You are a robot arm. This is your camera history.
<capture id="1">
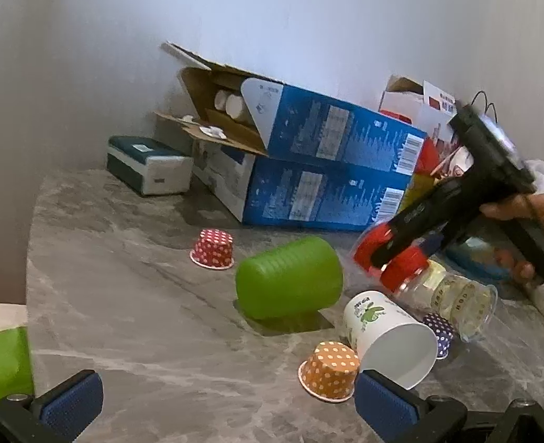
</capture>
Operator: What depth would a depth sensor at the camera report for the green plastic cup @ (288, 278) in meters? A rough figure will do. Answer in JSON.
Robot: {"estimate_m": 0.33}
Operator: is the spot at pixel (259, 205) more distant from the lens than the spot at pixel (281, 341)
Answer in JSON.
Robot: {"estimate": true}
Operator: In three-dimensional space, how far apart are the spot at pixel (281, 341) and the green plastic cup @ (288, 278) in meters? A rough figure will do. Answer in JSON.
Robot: {"estimate_m": 0.05}
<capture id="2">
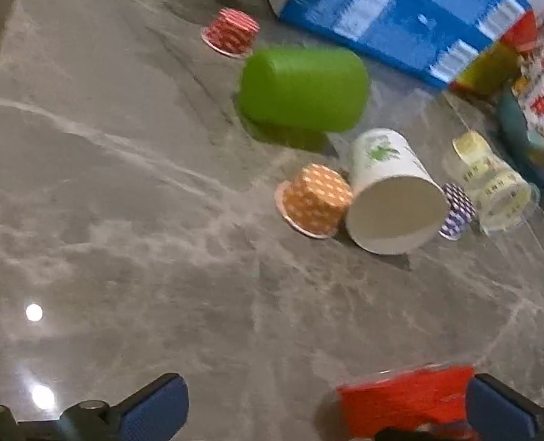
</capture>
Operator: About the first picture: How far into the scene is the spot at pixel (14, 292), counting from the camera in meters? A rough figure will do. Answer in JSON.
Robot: {"estimate_m": 0.63}
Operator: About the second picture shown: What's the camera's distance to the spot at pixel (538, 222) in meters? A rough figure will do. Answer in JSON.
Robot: {"estimate_m": 0.54}
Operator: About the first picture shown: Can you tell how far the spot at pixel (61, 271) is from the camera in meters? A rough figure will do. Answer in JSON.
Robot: {"estimate_m": 0.33}
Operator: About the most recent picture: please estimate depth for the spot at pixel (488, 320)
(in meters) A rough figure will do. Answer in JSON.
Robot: {"estimate_m": 0.34}
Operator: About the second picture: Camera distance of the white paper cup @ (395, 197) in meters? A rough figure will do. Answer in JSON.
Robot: {"estimate_m": 0.29}
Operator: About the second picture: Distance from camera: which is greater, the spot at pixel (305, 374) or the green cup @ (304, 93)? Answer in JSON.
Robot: {"estimate": "green cup @ (304, 93)"}
